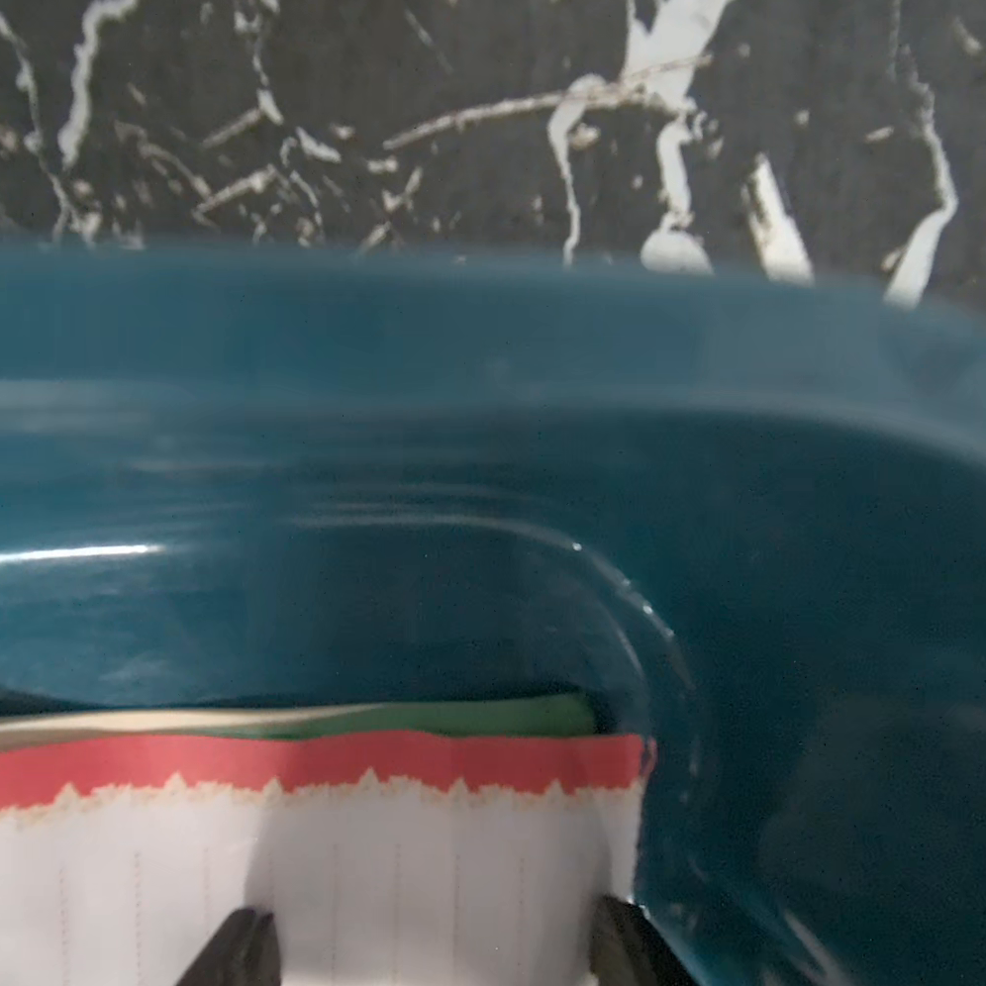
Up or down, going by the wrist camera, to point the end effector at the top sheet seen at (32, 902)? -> Up
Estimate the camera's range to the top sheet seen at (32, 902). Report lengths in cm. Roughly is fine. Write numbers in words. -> Eight centimetres
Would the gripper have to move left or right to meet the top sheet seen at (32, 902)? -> Left
